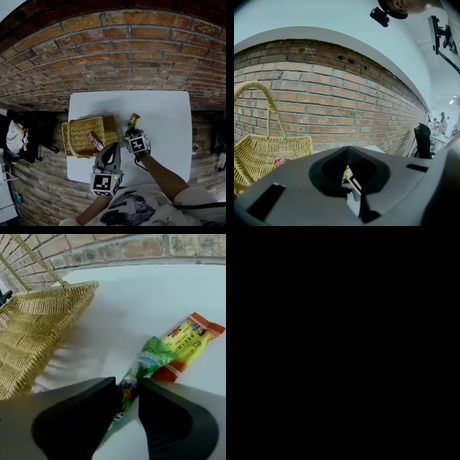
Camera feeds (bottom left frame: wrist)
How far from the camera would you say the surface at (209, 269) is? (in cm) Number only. 17.6
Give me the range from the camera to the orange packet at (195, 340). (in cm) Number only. 11.6
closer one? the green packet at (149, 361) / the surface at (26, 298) green packet at (149, 361)
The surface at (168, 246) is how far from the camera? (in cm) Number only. 19.9
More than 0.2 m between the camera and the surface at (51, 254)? Yes
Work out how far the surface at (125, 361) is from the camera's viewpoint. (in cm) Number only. 14.7
